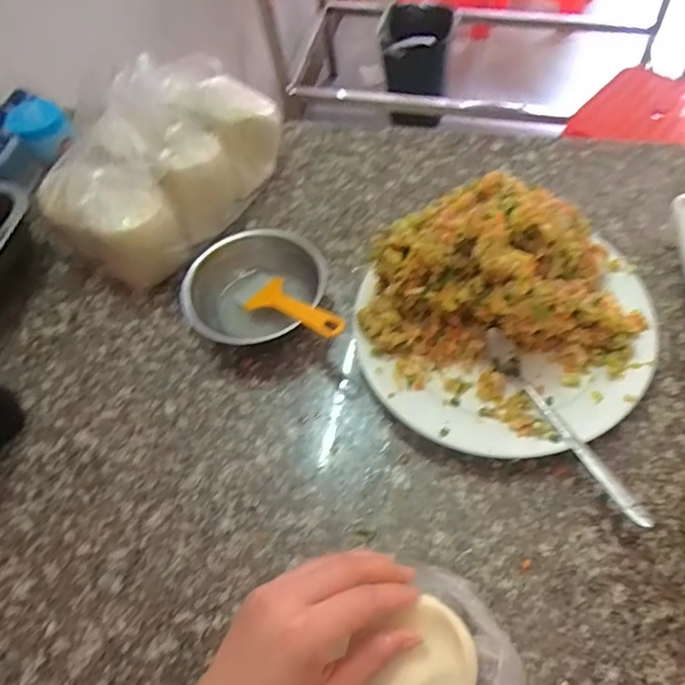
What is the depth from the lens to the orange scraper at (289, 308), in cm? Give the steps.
Edges: (252, 294), (344, 328)
Real size across the line of sight ≈ 8.4 cm
Size in the image = sqrt((344 - 252)^2 + (328 - 294)^2) = 98 px
Focal length ≈ 500 px
Distance = focal length * real size / size in the image = 500 * 8.4 / 98 = 42.9 cm
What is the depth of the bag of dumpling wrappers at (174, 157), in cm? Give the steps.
Edges: (216, 59), (76, 254)
Real size across the line of sight ≈ 22.8 cm
Size in the image = sqrt((216 - 76)^2 + (254 - 59)^2) = 240 px
Distance = focal length * real size / size in the image = 500 * 22.8 / 240 = 47.5 cm
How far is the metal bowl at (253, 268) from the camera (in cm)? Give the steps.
Edges: (180, 287), (325, 287)
Real size across the line of sight ≈ 12.8 cm
Size in the image = 325 - 180 = 145 px
Distance = focal length * real size / size in the image = 500 * 12.8 / 145 = 44.1 cm
